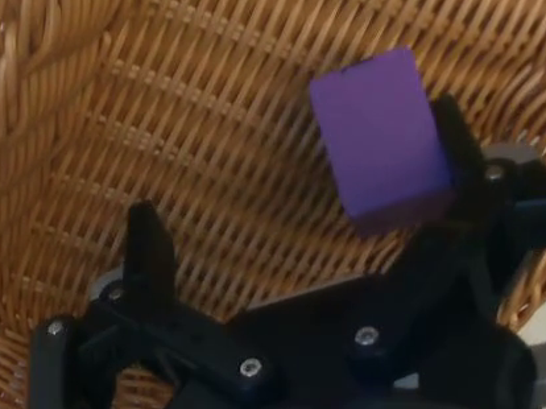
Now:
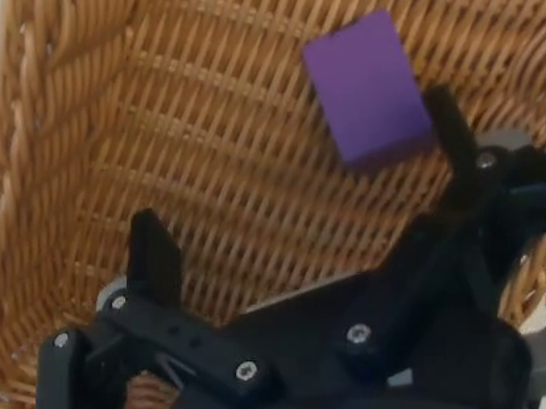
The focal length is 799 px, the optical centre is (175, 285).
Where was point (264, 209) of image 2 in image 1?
[231, 230]
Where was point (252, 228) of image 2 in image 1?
[217, 250]
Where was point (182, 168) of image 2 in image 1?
[149, 184]
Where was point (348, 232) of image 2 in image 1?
[313, 261]
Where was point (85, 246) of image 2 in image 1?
[36, 260]
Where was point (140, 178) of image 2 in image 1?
[103, 193]
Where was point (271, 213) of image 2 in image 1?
[237, 235]
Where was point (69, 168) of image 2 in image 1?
[29, 178]
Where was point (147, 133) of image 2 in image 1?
[114, 146]
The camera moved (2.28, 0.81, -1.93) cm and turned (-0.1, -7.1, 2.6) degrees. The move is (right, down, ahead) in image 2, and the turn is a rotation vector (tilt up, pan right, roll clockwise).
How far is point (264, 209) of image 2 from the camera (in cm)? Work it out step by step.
Match in image 1: (231, 230)
Lens distortion: small
With the camera's turn undone = (231, 230) rotated by (0.1, 7.1, -2.6) degrees = (329, 223)
Shift in x = 329 - 264 = 65 px
Pixels from centre = 329 - 175 = 154 px
Depth = (focal length * move right - pixels from centre * move ahead) / shift = (799 * 2.28 - 154 * (-1.93)) / 65 = (1821.72 - (-297.22)) / 65 = 2118.94 / 65 = 32.6 cm
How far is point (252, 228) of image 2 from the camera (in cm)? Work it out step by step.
Match in image 1: (217, 250)
Lens distortion: small
With the camera's turn undone = (217, 250) rotated by (0.1, 7.1, -2.6) degrees = (316, 244)
Shift in x = 316 - 252 = 64 px
Pixels from centre = 316 - 175 = 141 px
Depth = (focal length * move right - pixels from centre * move ahead) / shift = (799 * 2.28 - 141 * (-1.93)) / 64 = (1821.72 - (-272.13)) / 64 = 2093.85 / 64 = 32.7 cm
